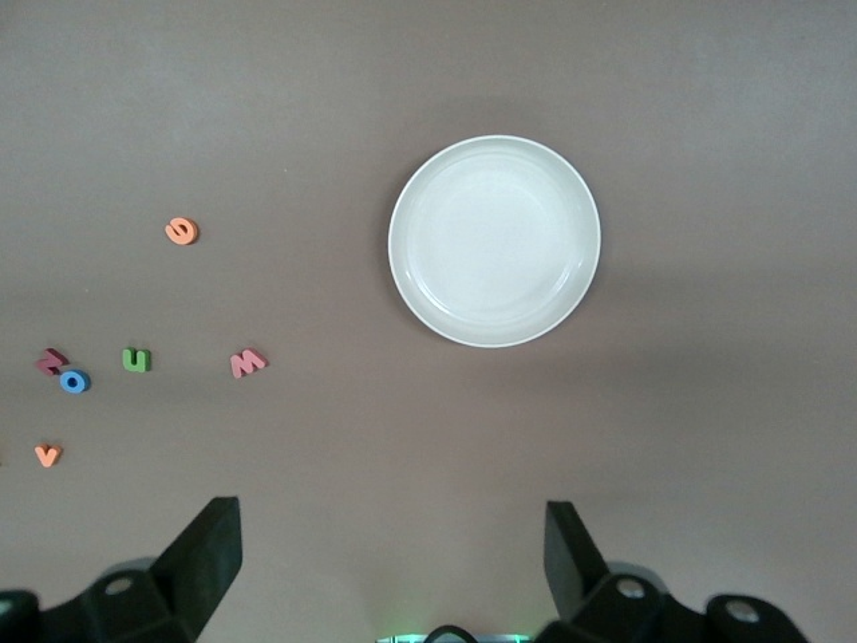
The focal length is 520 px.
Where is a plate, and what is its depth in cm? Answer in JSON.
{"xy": [496, 240], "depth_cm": 50.1}
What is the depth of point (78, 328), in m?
0.530
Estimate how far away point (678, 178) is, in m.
0.490
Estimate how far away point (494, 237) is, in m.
0.500
